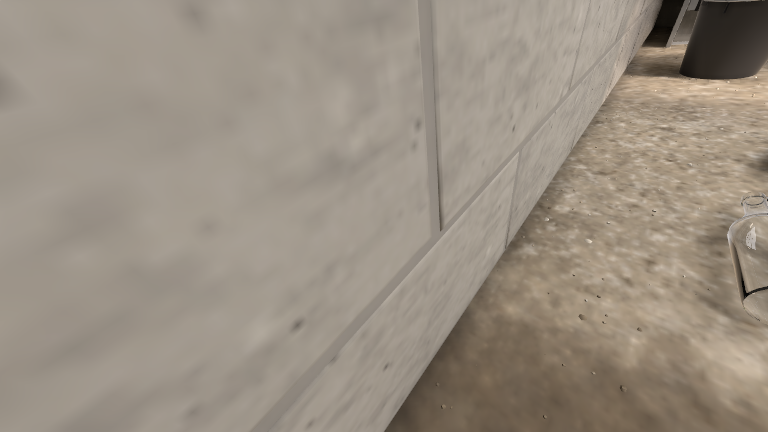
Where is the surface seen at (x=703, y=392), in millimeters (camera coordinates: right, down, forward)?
(380, 210, 320)

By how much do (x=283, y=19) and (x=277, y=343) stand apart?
0.519ft

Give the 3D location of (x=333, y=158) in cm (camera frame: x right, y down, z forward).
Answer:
(-2.7, -3.0, 14.2)

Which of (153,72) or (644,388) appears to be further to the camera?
(644,388)

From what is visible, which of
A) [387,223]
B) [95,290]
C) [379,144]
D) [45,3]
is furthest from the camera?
[387,223]

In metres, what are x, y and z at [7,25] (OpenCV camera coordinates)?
(-0.085, -0.043, 0.061)

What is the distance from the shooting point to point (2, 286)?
0.237ft

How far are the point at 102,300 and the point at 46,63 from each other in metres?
0.070

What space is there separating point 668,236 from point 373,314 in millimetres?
601

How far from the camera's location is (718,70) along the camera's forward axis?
3.191ft

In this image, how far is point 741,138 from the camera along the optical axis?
692 millimetres

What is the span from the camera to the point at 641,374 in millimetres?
343

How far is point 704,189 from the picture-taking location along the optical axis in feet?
1.883

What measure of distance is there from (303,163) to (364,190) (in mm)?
48

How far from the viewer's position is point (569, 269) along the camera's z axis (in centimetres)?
47.7

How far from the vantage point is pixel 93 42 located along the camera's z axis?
71mm

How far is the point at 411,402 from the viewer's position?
1.180 feet

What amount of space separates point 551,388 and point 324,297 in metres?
0.352

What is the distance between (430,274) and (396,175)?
5.53 inches

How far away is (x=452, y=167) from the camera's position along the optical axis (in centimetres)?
24.5

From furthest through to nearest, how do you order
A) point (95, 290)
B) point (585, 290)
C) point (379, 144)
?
point (585, 290)
point (379, 144)
point (95, 290)

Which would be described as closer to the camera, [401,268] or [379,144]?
[379,144]

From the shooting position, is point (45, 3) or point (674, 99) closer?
point (45, 3)
